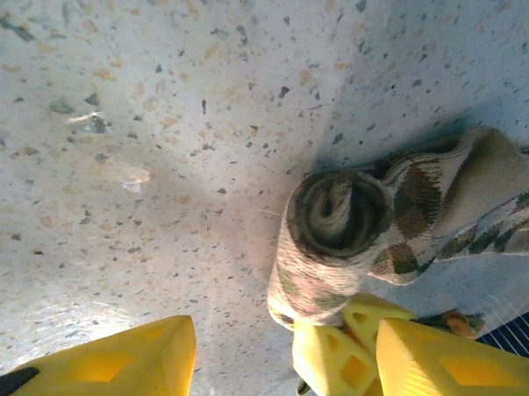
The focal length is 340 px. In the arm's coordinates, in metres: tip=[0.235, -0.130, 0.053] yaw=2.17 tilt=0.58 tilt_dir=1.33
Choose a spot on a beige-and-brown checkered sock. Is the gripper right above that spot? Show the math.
Beige-and-brown checkered sock: at (339, 229)
Spot straight below the gripper: (235, 219)
Error right in the image ≈ 0.025 m
Error up in the image ≈ 0.012 m (measured in the arm's xy plane; from this camera angle, the point appears below the landing spot)
Image right, in the arm's axes = (cos(yaw), sin(yaw)) = (cos(2.17), sin(2.17)) = (-0.564, 0.826)
Image up, in the arm's axes = (-sin(yaw), cos(yaw)) = (-0.826, -0.564)
Move = error right * image right + error up * image up = 0.025 * (-0.564, 0.826) + 0.012 * (-0.826, -0.564) = (-0.024, 0.014) m
Goal = tip + move = (0.235, -0.130) + (-0.024, 0.014) = (0.211, -0.116) m
Distance to move = sqrt((-0.024)^2 + 0.014^2) = 0.028 m
Lined up (within 0.02 m)? 0.028 >= 0.02, so no
